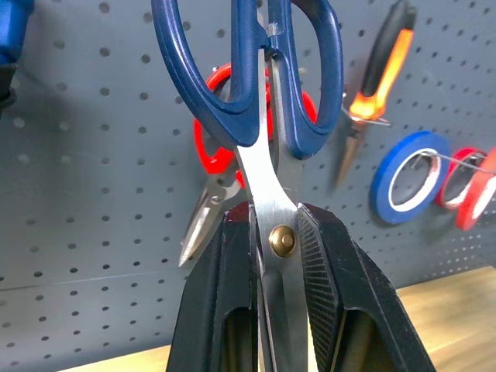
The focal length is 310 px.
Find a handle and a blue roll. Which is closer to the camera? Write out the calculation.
Handle: at (393, 42), depth ≈ 24.2 cm
Blue roll: at (421, 142), depth ≈ 32.9 cm
Comparison: 24.2 < 32.9
Closer: handle
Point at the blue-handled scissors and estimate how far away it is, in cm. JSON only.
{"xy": [236, 122], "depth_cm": 9.6}
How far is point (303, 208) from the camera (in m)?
0.097
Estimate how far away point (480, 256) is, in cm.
54.1
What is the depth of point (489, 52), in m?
0.323
